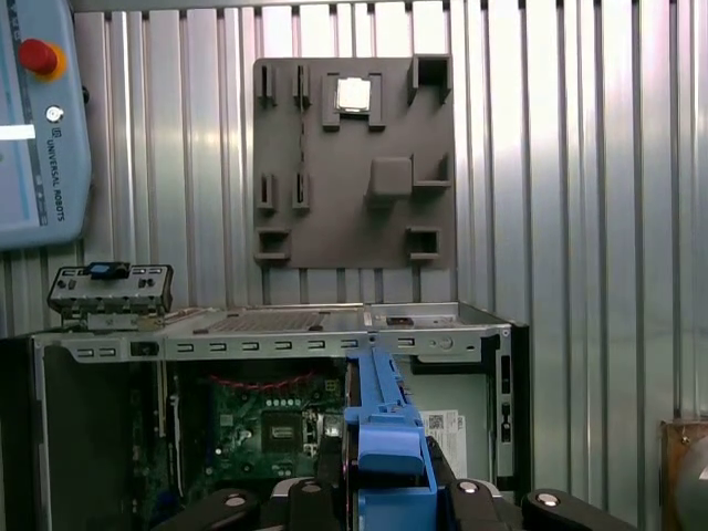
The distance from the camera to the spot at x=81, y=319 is 34.0cm.
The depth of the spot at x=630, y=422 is 46.6cm.
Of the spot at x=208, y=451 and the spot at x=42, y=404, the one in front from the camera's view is the spot at x=42, y=404.
